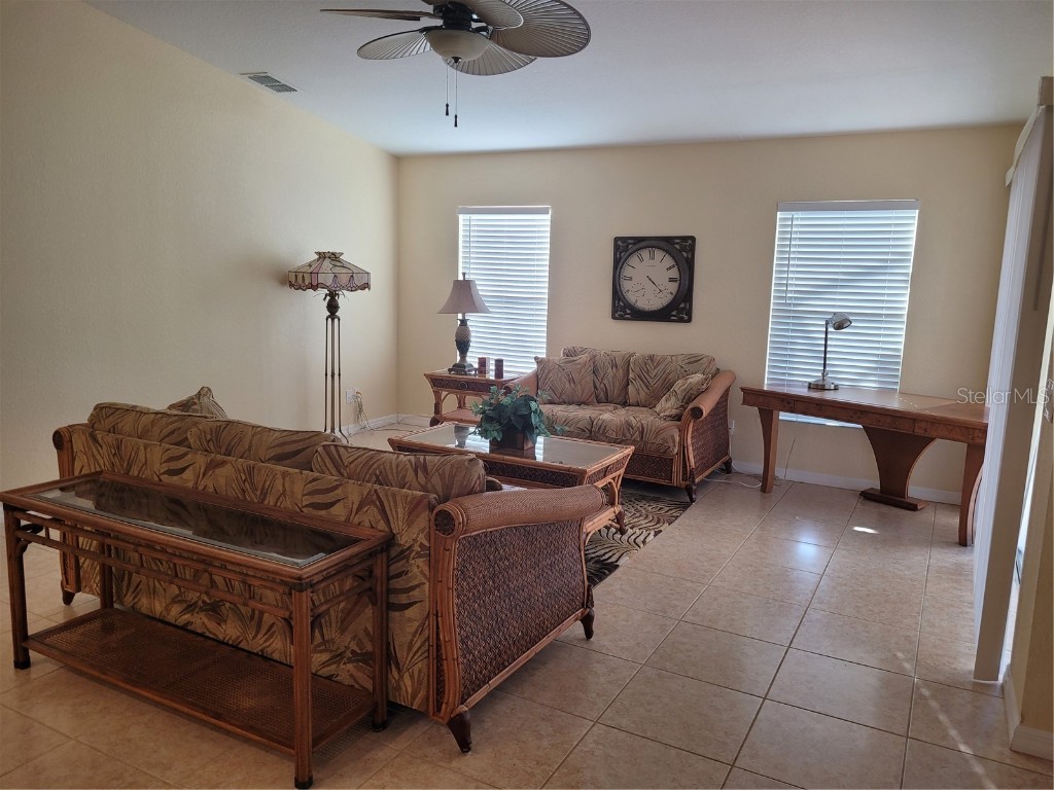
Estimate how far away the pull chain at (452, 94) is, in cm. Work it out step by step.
Edges: (453, 67), (453, 127)
Real size: about 29.0 cm
Size in the image = 127 - 67 = 60 px
Focal length: about 790 px
Depth = focal length * real size / size in the image = 790 * 29.0 / 60 = 381.8 cm
